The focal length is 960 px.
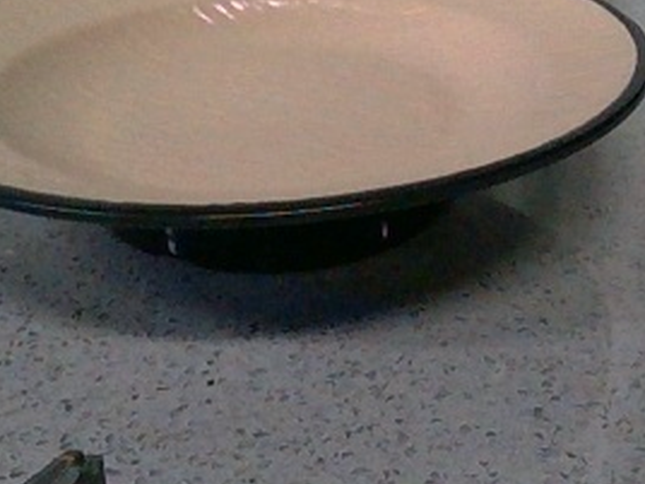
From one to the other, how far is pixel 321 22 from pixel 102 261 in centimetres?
13.8

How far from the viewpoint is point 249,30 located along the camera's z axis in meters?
0.362

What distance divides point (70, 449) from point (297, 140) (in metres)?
0.134

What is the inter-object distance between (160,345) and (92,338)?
18mm

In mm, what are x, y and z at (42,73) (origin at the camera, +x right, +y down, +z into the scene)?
(-88, -53, 313)

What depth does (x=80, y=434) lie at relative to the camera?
0.697 ft

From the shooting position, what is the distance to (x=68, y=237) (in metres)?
0.291

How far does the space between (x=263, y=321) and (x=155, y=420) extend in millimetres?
44

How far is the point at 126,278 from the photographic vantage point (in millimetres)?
269

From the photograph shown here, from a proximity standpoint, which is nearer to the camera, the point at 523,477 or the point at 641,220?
the point at 523,477

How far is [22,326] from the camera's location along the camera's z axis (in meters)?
0.251

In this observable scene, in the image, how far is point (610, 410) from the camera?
0.209 metres

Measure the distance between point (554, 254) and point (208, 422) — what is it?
0.114 metres

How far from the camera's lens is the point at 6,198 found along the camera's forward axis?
21.1cm

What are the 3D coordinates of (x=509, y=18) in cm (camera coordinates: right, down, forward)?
(6.4, -7.7, 32.8)

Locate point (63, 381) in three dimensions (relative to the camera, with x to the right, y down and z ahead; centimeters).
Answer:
(-6.0, 3.3, 22.9)

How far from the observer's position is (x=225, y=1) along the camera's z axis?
366mm

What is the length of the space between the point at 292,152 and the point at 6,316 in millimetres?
97

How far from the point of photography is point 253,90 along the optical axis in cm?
33.7
